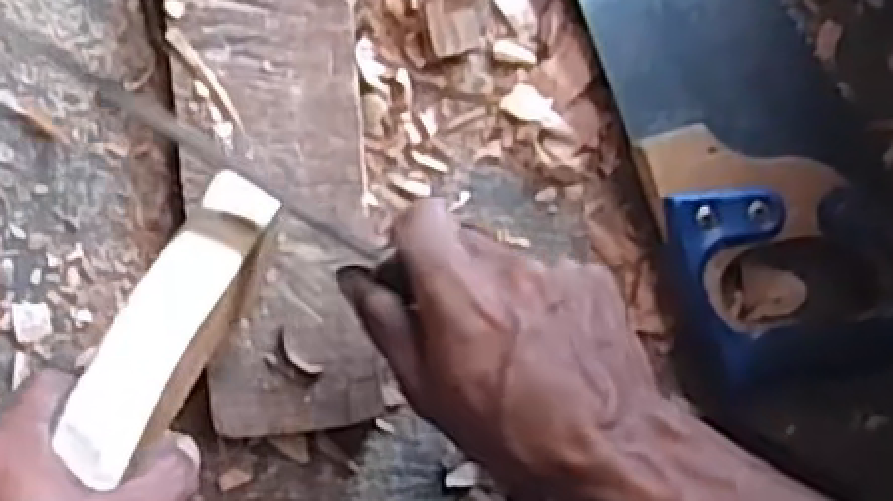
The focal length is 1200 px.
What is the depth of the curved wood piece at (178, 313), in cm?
46.9
